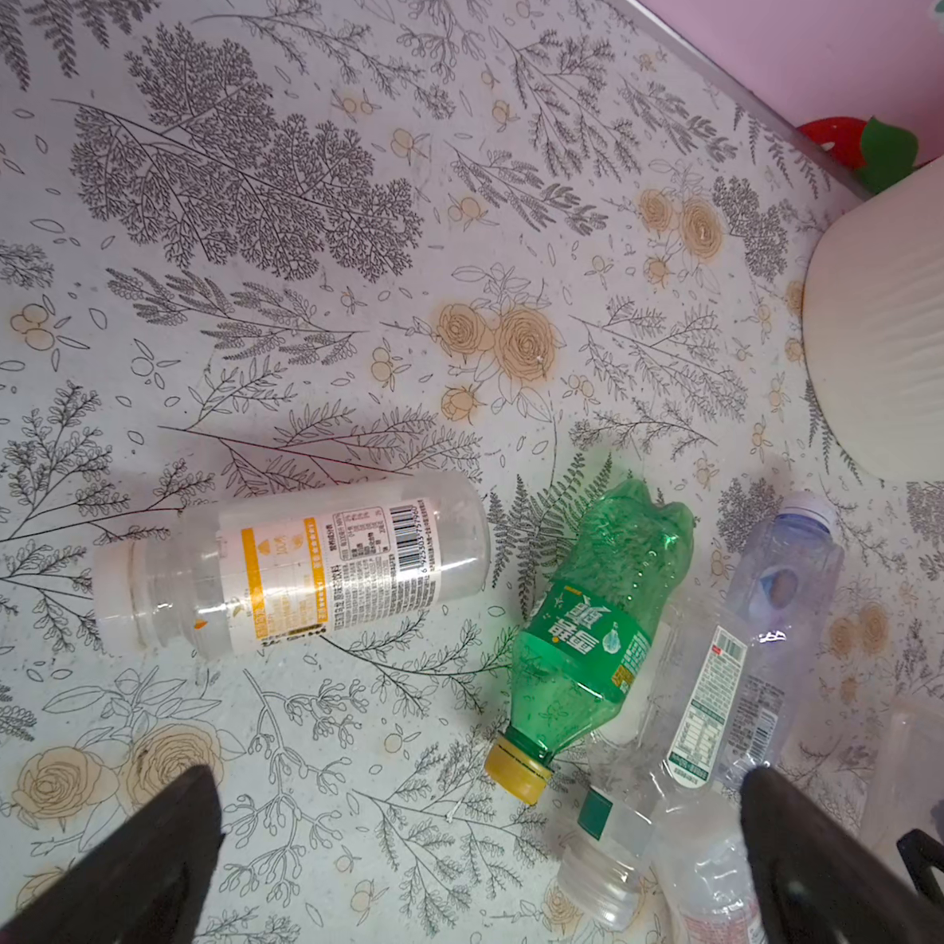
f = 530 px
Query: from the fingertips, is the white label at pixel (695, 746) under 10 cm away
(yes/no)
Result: No
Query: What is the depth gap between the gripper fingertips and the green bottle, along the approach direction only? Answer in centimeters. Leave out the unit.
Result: 13.5
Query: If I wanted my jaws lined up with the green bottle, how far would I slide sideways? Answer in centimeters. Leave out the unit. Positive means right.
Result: 4.9
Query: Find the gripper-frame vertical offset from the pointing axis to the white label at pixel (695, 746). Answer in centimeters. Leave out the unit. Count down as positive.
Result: 14.7
